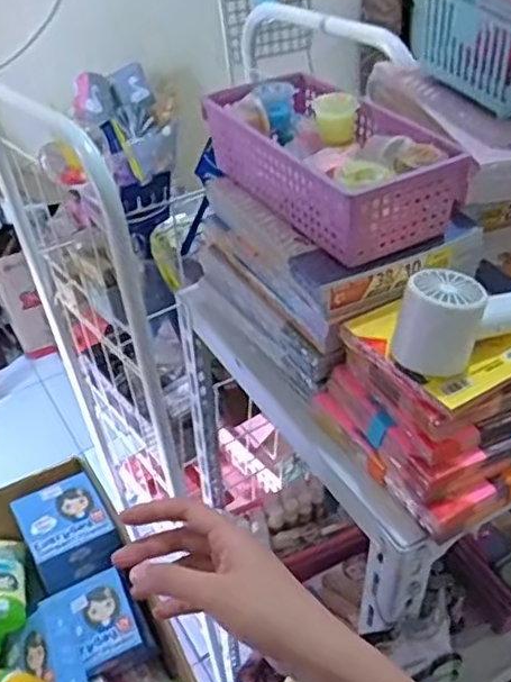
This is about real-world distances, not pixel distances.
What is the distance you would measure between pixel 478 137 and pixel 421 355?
222mm

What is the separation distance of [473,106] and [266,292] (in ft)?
0.812

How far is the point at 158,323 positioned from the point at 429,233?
50.9 cm

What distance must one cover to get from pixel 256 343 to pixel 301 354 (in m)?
0.078

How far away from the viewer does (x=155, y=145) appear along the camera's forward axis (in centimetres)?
242.2

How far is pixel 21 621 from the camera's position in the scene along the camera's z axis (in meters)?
0.619

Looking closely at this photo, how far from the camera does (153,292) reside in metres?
0.956

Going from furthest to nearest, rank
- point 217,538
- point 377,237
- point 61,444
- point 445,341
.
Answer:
1. point 61,444
2. point 377,237
3. point 445,341
4. point 217,538

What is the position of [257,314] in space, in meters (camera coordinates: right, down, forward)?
(0.002, -0.024, 0.644)

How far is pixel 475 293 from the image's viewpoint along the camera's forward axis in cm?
47.5

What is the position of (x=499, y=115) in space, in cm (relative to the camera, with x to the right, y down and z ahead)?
(21.1, -19.3, 61.4)

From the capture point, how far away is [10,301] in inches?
90.46

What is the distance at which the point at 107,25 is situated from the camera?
2403mm

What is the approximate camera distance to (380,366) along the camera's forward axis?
51.3 cm

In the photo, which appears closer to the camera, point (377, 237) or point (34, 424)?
point (377, 237)

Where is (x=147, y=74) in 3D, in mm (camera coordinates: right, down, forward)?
(-370, -908, 2484)

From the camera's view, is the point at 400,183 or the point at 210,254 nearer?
the point at 400,183

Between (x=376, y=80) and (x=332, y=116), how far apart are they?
3.61 inches

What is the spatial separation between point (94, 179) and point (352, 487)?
1.415 ft

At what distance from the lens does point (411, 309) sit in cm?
47.2

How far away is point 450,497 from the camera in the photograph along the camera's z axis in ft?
1.594

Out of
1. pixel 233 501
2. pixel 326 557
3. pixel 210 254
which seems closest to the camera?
pixel 210 254
